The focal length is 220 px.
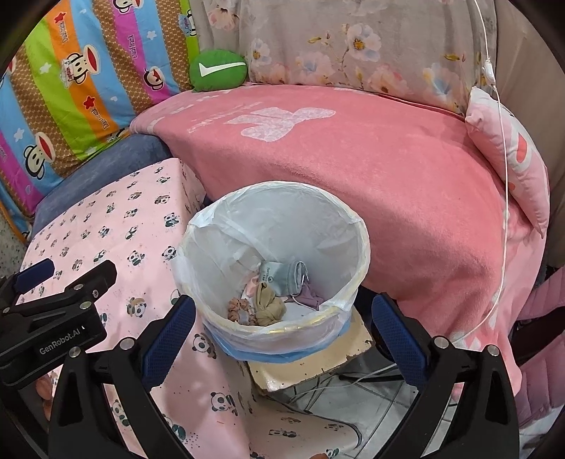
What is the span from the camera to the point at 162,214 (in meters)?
0.34

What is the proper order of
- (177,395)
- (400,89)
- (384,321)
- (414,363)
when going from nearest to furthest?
1. (414,363)
2. (384,321)
3. (177,395)
4. (400,89)

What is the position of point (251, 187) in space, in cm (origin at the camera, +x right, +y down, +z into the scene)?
(-5.2, -8.1, 34.4)

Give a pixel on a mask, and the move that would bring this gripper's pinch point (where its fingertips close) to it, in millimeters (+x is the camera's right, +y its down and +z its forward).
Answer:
[284, 279], offset (1, 47, 307)

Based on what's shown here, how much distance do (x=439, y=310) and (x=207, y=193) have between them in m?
0.66

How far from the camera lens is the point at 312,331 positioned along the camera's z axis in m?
0.20

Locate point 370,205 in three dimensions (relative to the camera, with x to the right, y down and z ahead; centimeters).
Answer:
(12.5, -4.7, 29.7)

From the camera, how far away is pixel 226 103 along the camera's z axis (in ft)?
2.31

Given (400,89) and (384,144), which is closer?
(384,144)

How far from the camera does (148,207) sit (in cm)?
36.4

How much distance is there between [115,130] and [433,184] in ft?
4.29

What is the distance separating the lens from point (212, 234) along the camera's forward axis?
0.32 meters

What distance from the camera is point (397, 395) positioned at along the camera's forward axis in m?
0.65

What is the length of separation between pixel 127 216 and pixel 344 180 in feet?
1.33

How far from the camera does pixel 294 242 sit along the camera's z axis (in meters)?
0.42

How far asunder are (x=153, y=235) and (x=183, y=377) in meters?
0.23

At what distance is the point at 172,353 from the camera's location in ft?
0.26

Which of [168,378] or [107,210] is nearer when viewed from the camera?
[168,378]

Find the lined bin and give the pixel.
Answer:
(357, 247)
